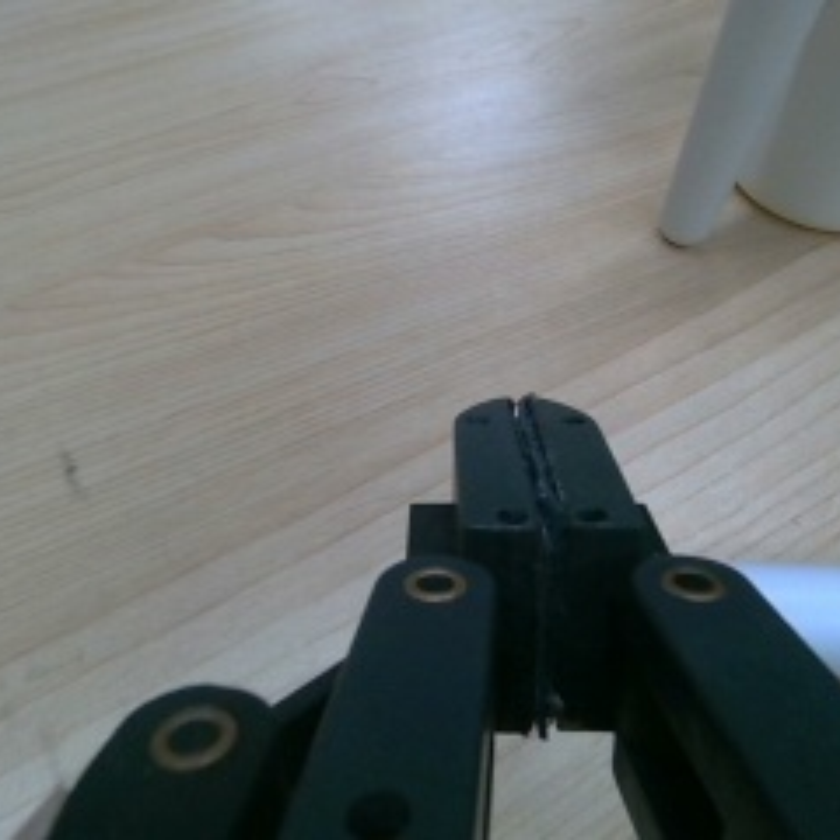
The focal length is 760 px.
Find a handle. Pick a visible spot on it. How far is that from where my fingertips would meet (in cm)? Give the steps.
Where the fingertips would meet: pixel (506, 463), depth ~ 11.2 cm
Handle: pixel (729, 131), depth ~ 20.8 cm
Forward = object depth - fingertip depth = 20.8 - 11.2 = 9.6 cm
Right of the fingertips ~ 7.1 cm
Down from the fingertips ~ -8.6 cm
Distance = sqrt(forward**2 + right**2 + down**2) = sqrt(9.6**2 + 7.1**2 + (-8.6)**2) = 14.7 cm
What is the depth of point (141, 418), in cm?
20.4
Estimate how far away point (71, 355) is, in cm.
21.4
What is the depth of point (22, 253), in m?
0.235
